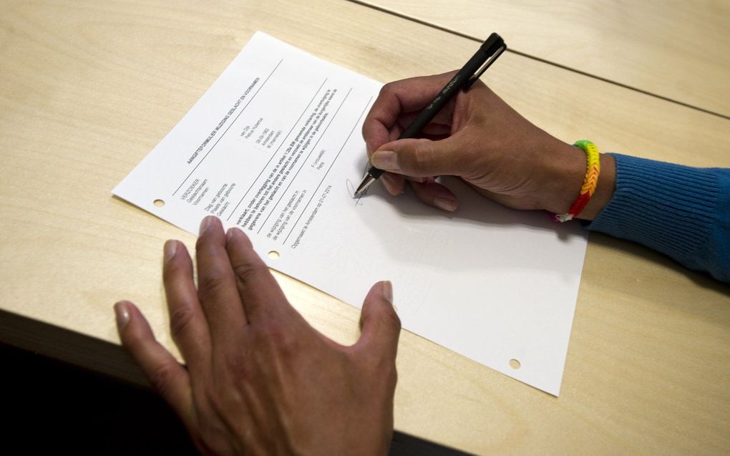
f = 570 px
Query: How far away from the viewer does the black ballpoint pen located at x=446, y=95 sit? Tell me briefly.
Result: Close to 0.353 m.
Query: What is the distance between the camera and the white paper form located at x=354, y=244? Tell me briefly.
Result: That's 0.340 m.
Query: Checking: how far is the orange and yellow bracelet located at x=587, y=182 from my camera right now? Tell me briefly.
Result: Around 0.364 m.
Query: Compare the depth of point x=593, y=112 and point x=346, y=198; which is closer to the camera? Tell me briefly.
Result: Point x=346, y=198 is closest.
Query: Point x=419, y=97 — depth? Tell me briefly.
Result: About 0.372 m from the camera.
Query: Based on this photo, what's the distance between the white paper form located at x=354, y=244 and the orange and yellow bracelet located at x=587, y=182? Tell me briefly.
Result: My estimate is 0.156 m.
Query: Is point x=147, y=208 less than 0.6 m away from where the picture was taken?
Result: Yes.
